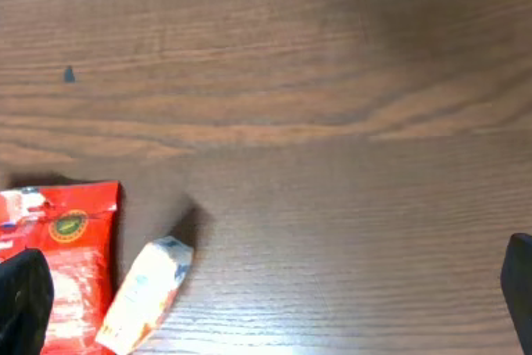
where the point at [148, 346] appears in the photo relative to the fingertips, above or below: below
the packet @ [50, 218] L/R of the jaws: left
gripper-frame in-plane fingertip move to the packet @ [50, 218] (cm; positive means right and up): -16.8, -14.4
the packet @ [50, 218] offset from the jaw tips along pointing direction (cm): 21.0
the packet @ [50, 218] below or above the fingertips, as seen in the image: above
